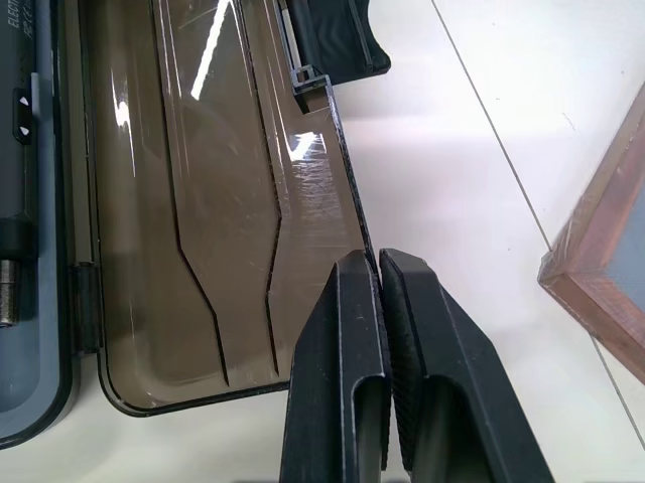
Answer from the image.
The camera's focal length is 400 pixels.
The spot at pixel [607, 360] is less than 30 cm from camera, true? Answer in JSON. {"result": true}
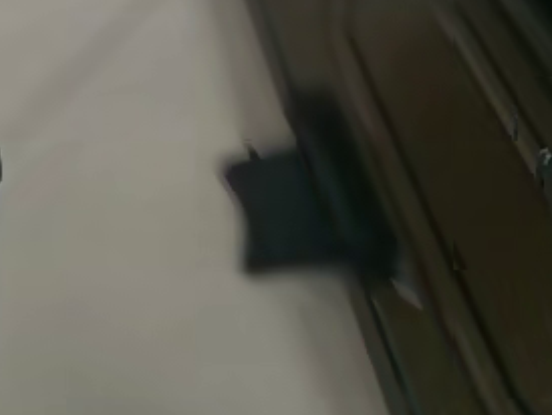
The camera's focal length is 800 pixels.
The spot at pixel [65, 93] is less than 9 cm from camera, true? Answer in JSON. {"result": false}
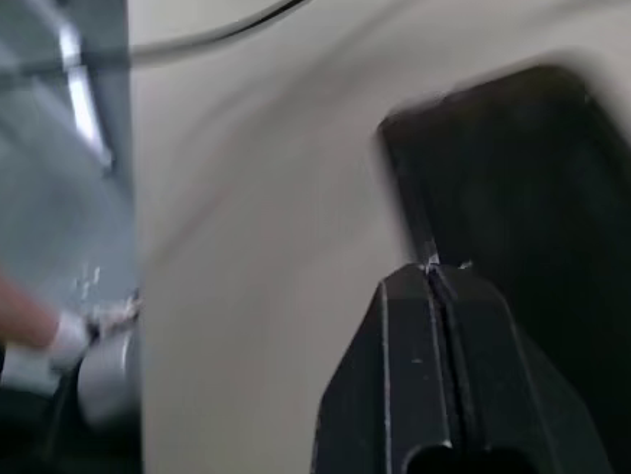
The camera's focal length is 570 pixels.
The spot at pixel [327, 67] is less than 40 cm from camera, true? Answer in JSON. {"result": true}
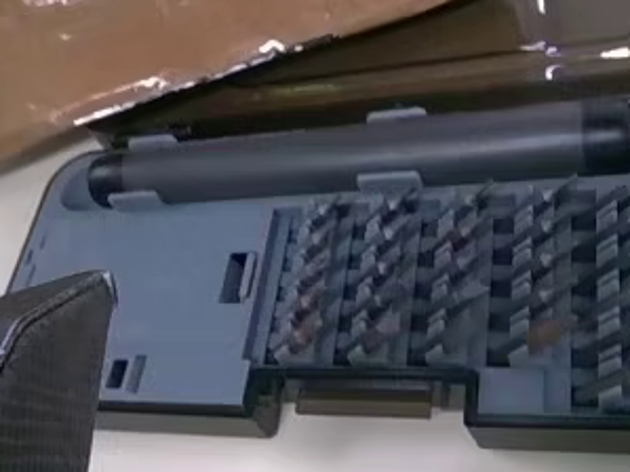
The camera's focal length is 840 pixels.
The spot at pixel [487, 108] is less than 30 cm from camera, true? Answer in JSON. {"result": true}
